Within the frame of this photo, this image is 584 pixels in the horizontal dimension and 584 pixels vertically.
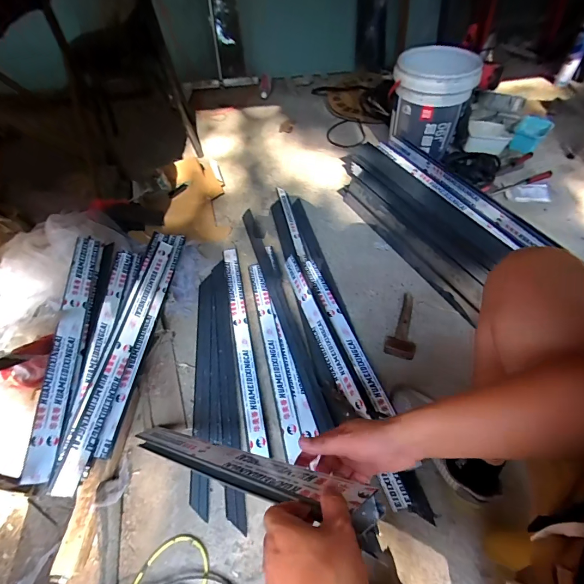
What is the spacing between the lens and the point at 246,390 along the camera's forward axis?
0.90 metres

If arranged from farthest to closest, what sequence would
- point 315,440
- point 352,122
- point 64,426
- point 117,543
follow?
1. point 352,122
2. point 64,426
3. point 117,543
4. point 315,440

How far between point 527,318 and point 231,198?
1.21 metres

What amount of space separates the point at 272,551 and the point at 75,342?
2.717ft

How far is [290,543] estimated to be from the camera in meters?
0.31

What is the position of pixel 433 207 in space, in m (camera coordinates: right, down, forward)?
(0.485, -0.289, 1.195)

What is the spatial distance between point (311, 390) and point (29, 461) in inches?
25.58

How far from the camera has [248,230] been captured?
130.9 cm

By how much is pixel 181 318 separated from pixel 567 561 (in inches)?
38.68

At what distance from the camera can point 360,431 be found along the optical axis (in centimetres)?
46.1

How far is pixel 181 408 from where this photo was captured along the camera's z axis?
2.959 ft

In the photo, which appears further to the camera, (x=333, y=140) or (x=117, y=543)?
(x=333, y=140)

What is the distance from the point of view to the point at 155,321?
3.393 ft

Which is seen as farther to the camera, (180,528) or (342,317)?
(342,317)

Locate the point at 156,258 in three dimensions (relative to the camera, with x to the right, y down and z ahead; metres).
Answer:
(-0.437, -0.108, 1.126)

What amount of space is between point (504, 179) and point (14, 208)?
6.232 feet

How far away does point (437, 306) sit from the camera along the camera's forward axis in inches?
41.04

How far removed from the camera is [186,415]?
2.927ft

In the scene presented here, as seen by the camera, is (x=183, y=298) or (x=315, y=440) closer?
(x=315, y=440)

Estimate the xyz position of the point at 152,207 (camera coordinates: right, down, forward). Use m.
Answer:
(-0.564, -0.340, 1.407)

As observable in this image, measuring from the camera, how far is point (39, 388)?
0.87 m

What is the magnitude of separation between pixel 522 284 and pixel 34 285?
3.978 feet

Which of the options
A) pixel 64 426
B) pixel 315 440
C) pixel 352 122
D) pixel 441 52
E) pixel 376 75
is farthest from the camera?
pixel 376 75
